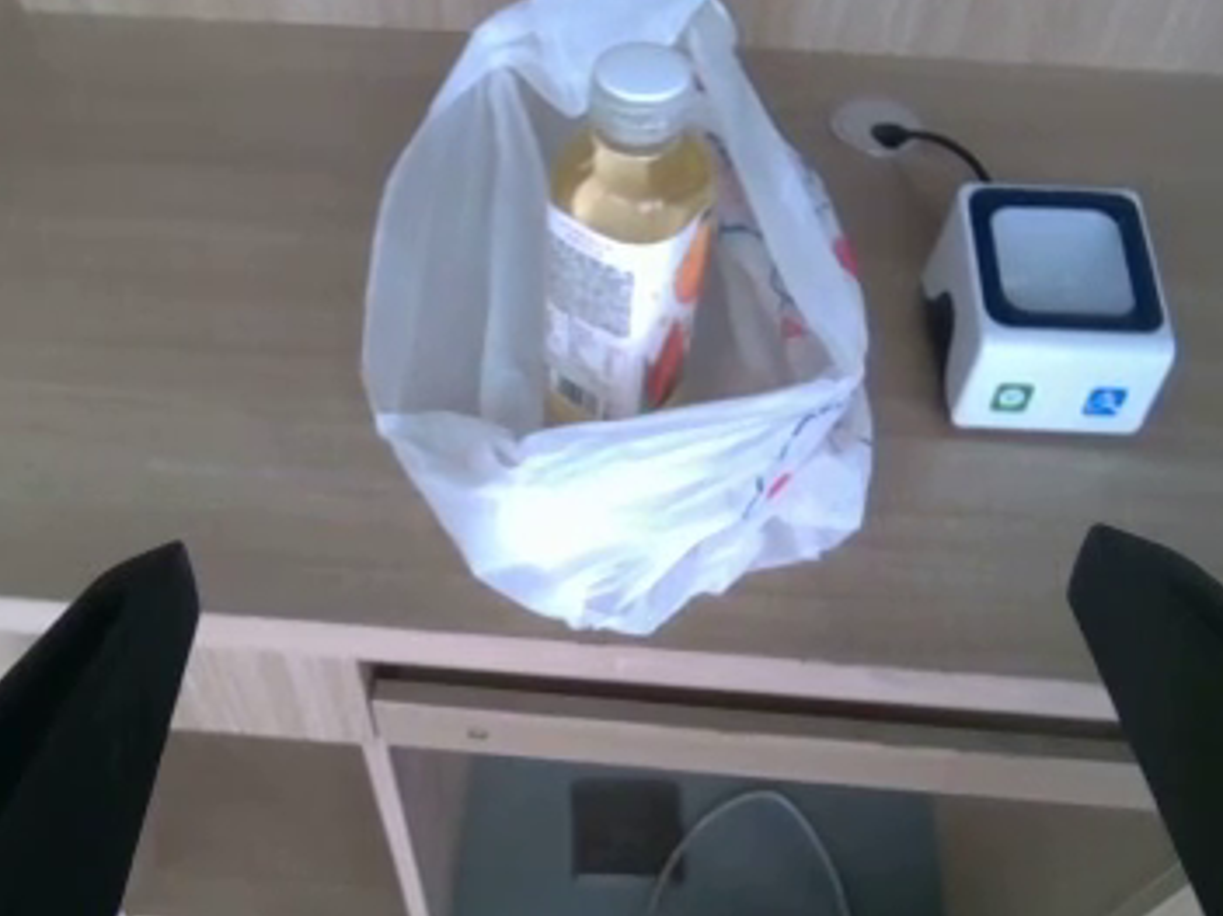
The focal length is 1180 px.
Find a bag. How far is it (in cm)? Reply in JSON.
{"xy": [611, 517], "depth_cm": 43.6}
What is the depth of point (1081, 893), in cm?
81.9
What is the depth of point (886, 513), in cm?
52.8
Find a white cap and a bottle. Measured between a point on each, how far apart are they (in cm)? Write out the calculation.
White cap: pixel (642, 74), depth ≈ 42.0 cm
Bottle: pixel (635, 179), depth ≈ 43.9 cm
Difference in the image plane ≈ 3.1 cm
Depth difference = 43.9 − 42.0 = 1.9 cm
Total distance = √(difference in the image plane² + depth difference²) = √(3.1² + 1.9²) = 3.6 cm
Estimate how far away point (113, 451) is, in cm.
54.5
